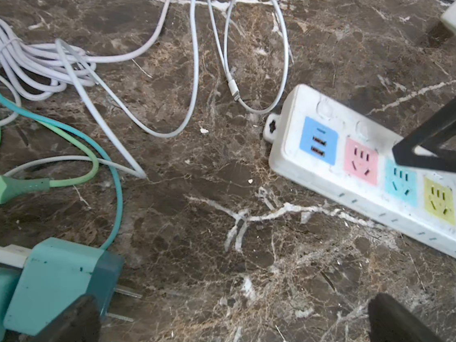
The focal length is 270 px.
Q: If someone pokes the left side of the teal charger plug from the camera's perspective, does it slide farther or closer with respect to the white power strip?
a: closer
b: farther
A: a
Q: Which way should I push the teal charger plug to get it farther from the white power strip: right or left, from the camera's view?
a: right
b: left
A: b
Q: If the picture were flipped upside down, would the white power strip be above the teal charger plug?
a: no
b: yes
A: a
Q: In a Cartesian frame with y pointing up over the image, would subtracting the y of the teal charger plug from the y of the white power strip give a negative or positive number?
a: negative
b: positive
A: b
